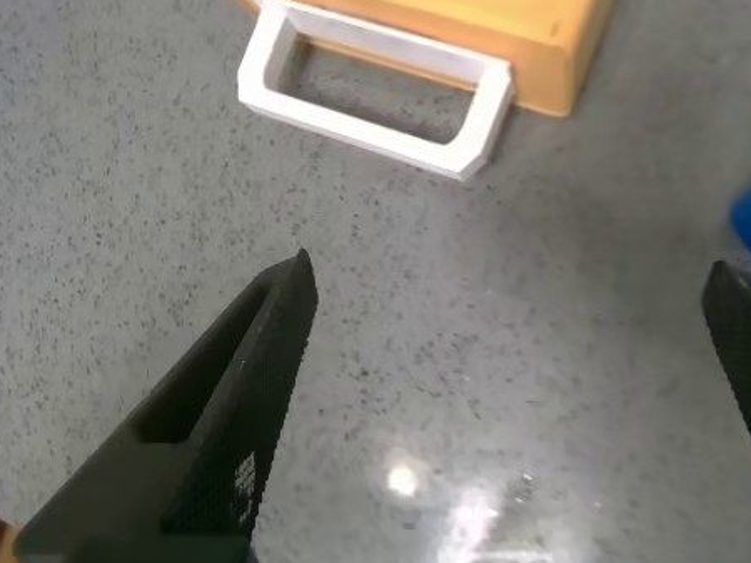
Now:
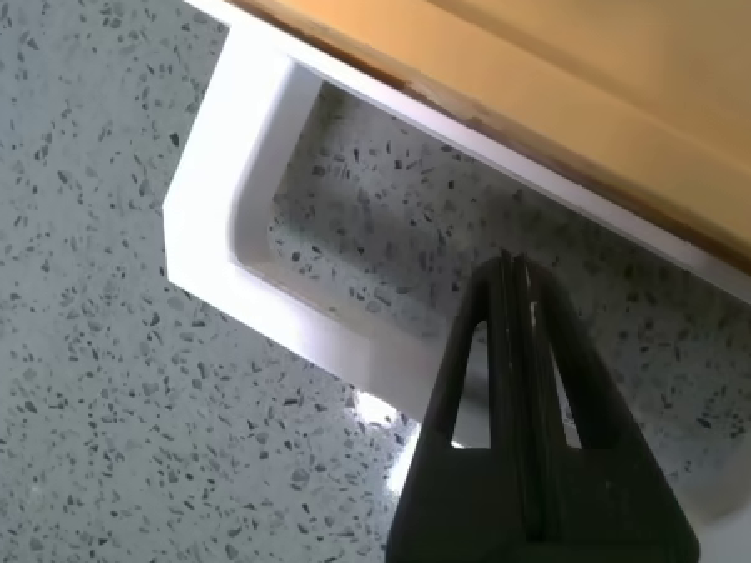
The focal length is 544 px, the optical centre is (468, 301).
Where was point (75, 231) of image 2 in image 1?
[190, 132]
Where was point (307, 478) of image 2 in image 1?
[299, 228]
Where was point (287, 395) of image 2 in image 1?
[289, 188]
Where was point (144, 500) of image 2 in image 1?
[218, 258]
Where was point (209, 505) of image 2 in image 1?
[251, 253]
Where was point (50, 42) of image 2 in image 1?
[183, 54]
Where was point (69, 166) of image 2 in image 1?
[188, 104]
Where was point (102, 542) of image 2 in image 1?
[195, 286]
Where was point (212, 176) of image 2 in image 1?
[256, 59]
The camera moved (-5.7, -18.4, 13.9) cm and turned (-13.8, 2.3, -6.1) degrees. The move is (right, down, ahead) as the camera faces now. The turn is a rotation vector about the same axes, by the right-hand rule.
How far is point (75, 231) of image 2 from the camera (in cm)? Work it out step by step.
In image 1: (190, 132)
Lens distortion: small
With the camera's turn undone = (190, 132) rotated by (13.8, -2.3, 6.1) degrees = (155, -69)
Parallax in y = -69 - 231 = -300 px
Pixels from centre = -69 - 301 = -370 px
Depth = (focal length × move down - pixels from centre × move ahead) / parallax = (544 × (-18.4) - (-370) × 13.9) / (-300) = (-10009.6 - (-5143)) / (-300) = -4866.6 / (-300) = 16.2 cm
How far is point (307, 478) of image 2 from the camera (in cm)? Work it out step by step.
In image 1: (299, 228)
Lens distortion: small
With the camera's turn undone = (299, 228) rotated by (13.8, -2.3, 6.1) degrees = (279, 65)
Parallax in y = 65 - 478 = -413 px
Pixels from centre = 65 - 301 = -236 px
Depth = (focal length × move down - pixels from centre × move ahead) / parallax = (544 × (-18.4) - (-236) × 13.9) / (-413) = (-10009.6 - (-3280.4)) / (-413) = -6729.2 / (-413) = 16.3 cm
